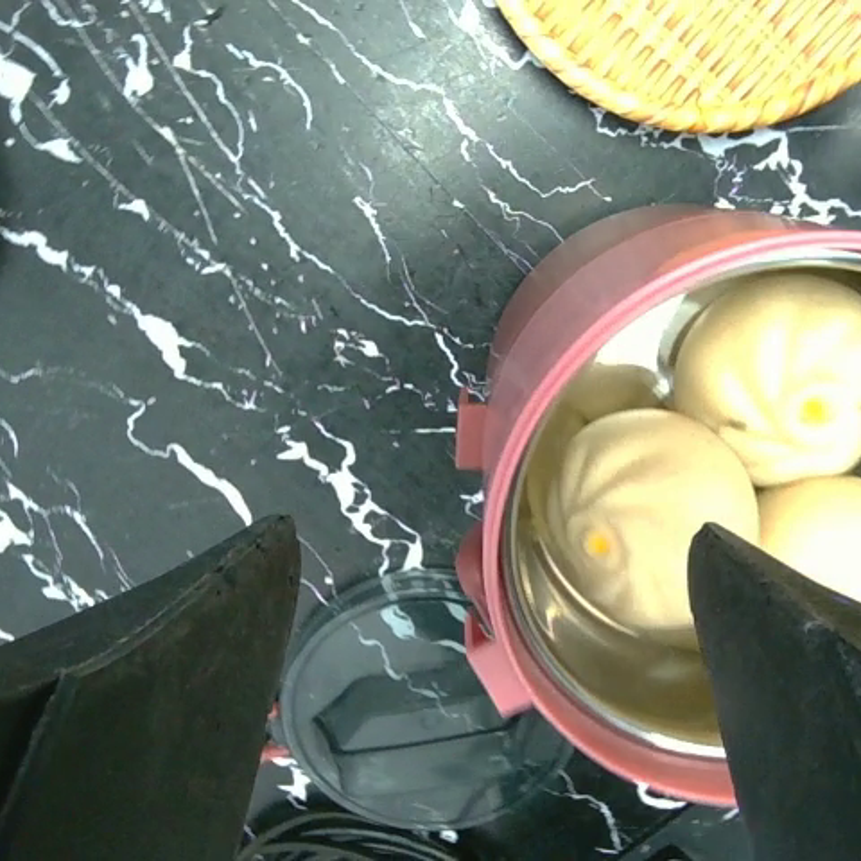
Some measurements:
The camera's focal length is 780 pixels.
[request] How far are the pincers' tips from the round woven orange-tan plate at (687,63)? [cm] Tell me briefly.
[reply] 20.9 centimeters.
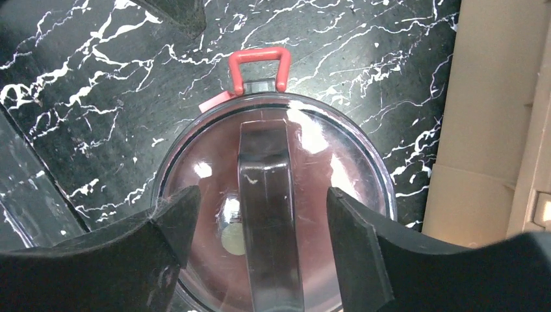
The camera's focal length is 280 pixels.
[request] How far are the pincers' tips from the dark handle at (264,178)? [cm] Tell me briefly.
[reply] 2.6 centimeters.
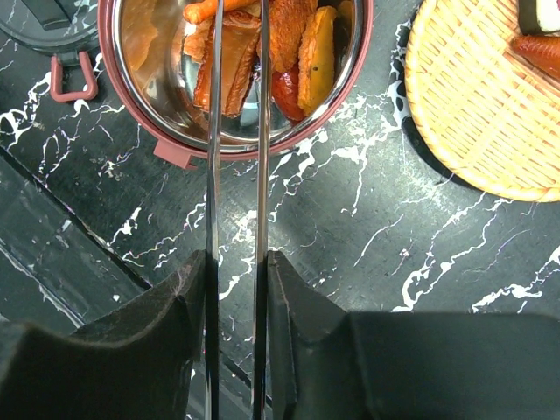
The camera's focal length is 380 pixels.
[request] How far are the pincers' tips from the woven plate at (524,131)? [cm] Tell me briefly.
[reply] 23.1 centimeters.
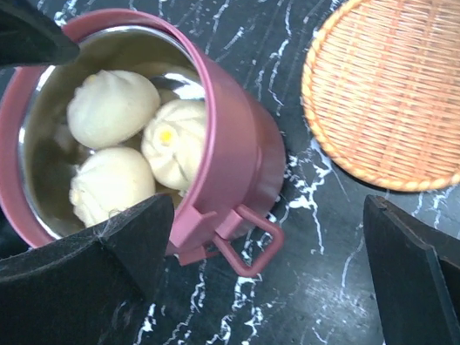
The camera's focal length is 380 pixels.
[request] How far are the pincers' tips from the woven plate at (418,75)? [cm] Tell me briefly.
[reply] 22.2 centimeters.
